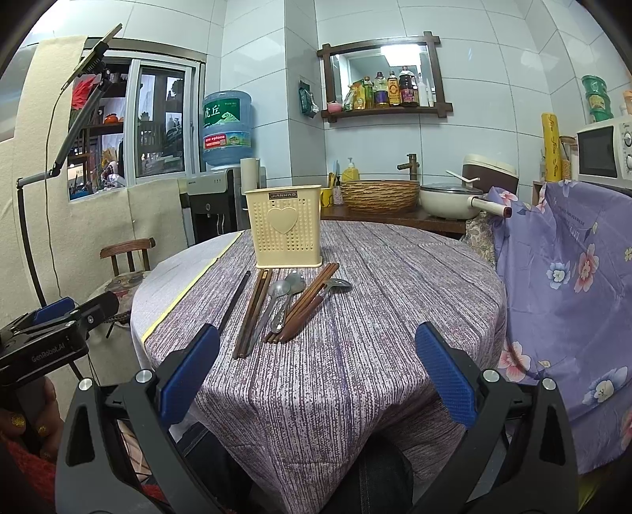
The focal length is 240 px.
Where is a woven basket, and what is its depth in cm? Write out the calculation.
Location: (360, 195)
Endpoints: (380, 180), (380, 212)
Span in the image = 212 - 180 = 32 px
Real span ~ 13.4 cm
Depth = focal length * real span / span in the image = 240 * 13.4 / 32 = 100.5 cm
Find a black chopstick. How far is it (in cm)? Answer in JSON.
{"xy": [242, 284], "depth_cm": 40.4}
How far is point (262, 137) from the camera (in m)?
1.145
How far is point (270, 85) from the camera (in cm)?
102.4
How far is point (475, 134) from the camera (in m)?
1.001
